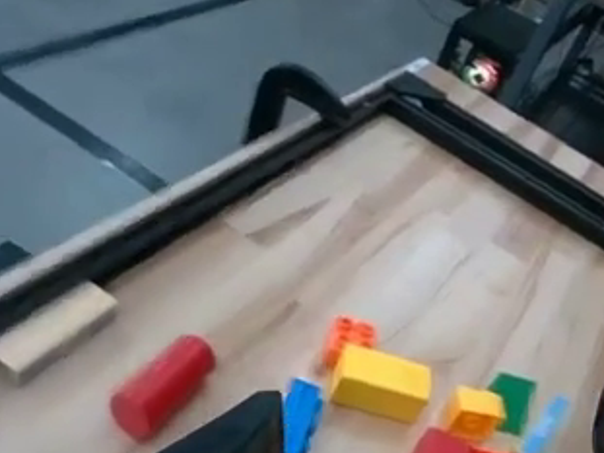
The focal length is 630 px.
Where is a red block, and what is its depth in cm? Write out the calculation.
Position in the image: (164, 385)
Opposite edges: (121, 427), (205, 343)
Size in pixels = √((205 − 121)² + (427 − 343)²) = 119 px
Actual size ≈ 6.6 cm
Depth = focal length × actual size / size in pixels = 630 × 6.6 / 119 = 34.9 cm
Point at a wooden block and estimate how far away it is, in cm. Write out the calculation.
Position in the image: (68, 319)
Opposite edges: (39, 311), (65, 352)
Size in pixels = √((65 − 39)² + (352 − 311)²) = 49 px
Actual size ≈ 3.0 cm
Depth = focal length × actual size / size in pixels = 630 × 3.0 / 49 = 38.6 cm
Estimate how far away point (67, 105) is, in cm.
195.3
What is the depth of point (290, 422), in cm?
36.0
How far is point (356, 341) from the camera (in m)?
0.436
